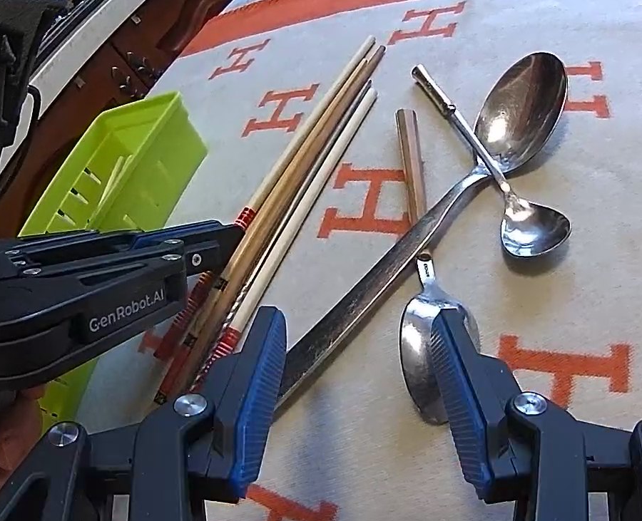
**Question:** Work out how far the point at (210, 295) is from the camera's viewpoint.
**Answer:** 211 millimetres

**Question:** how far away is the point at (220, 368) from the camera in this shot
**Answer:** 99 millimetres

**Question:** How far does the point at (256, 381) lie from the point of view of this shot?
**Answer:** 94 millimetres

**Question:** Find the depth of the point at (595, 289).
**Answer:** 134 millimetres

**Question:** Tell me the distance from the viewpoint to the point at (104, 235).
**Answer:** 189 millimetres

